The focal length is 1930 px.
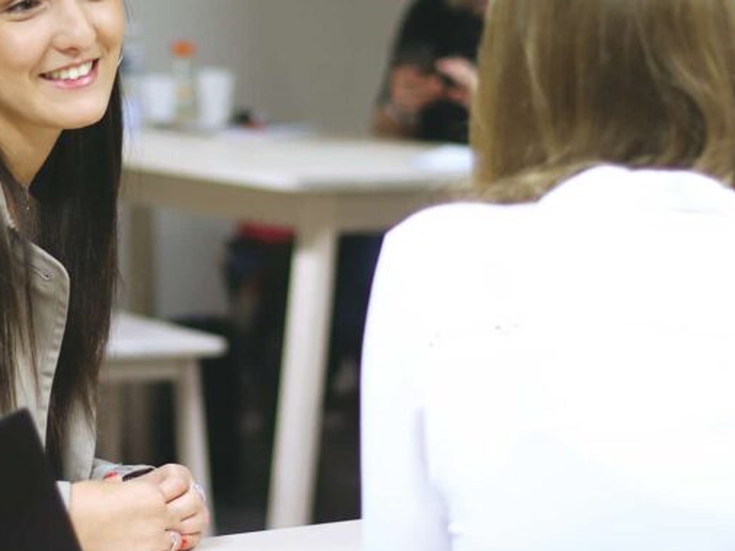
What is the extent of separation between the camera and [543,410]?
1215 millimetres

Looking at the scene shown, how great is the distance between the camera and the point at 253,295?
5.88m

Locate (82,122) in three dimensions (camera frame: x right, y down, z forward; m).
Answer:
(-0.27, -0.14, 1.78)

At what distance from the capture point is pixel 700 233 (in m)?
1.28

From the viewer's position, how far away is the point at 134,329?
3.90 m

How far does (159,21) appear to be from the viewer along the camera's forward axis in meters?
5.90

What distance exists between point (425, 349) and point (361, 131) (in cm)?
523

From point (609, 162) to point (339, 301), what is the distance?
347cm

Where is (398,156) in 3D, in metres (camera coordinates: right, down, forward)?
(0.07, -0.27, 4.42)

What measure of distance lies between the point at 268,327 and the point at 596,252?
4.34 metres

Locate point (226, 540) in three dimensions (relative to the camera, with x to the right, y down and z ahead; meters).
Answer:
(-0.13, 0.25, 1.82)

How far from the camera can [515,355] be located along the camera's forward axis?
1229 mm

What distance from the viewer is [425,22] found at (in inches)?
192

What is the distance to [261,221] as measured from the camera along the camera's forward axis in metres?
4.01

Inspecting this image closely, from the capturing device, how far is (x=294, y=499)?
12.8ft

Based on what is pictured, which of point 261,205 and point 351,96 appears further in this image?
point 351,96

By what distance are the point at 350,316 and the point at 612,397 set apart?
355cm

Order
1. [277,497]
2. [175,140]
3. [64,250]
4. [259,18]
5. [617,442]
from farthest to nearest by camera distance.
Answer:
[259,18] → [175,140] → [277,497] → [64,250] → [617,442]

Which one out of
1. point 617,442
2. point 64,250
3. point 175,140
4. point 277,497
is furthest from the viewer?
point 175,140

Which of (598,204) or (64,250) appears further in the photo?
(64,250)

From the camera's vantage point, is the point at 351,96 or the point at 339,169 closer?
the point at 339,169

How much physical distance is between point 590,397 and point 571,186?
0.17m

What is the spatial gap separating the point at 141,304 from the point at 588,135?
4.30 m
